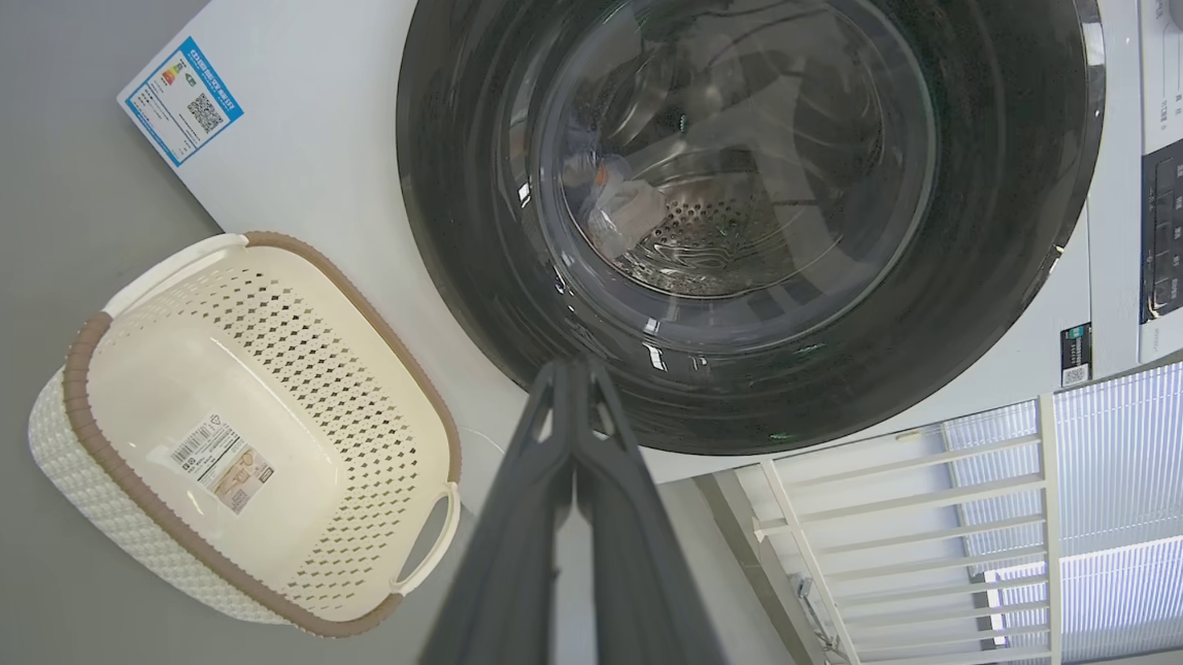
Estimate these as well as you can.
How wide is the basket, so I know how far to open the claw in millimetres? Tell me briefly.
Roughly 276 millimeters.

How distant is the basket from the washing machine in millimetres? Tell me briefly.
192 millimeters

